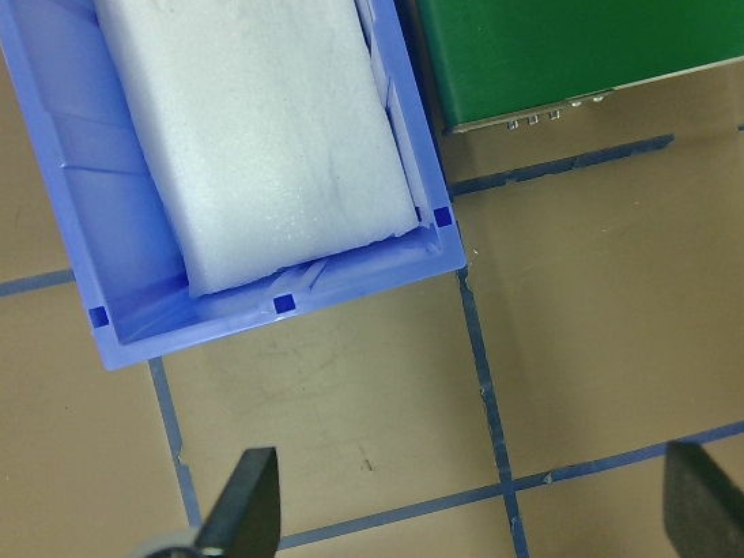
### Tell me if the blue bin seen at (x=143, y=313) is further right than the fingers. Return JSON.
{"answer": false}

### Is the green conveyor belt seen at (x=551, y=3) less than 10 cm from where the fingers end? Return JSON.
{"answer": false}

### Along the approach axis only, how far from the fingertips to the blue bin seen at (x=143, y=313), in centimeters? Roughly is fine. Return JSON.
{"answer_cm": 20}

